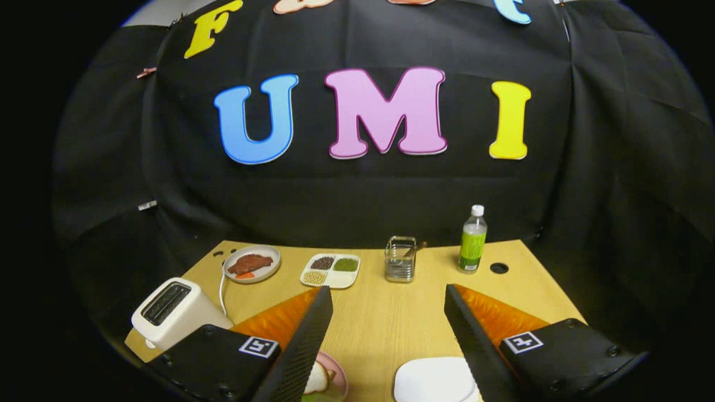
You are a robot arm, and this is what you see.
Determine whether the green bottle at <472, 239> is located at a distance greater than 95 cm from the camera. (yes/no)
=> no
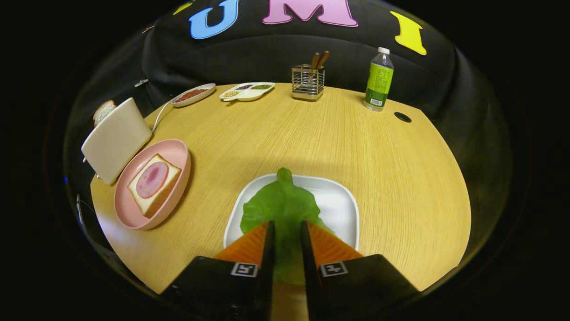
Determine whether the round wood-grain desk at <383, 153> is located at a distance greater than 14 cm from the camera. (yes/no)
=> yes
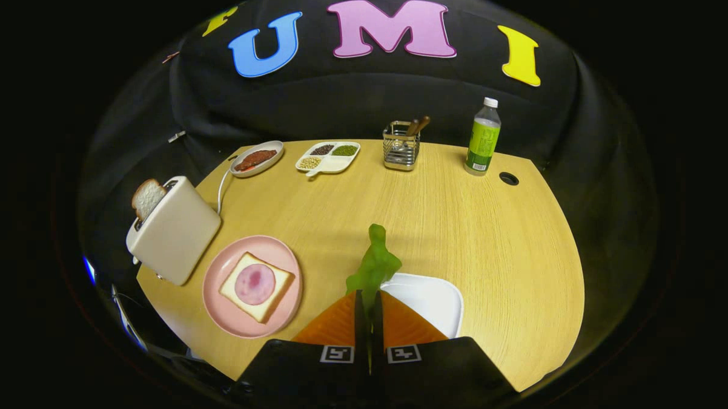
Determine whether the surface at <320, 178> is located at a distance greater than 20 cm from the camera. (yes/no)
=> yes
